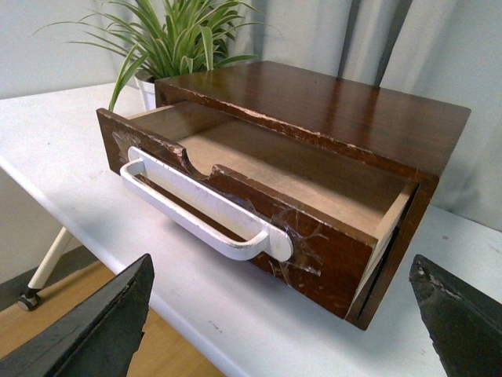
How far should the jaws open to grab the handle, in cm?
3.9 cm.
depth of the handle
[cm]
23.9 cm.
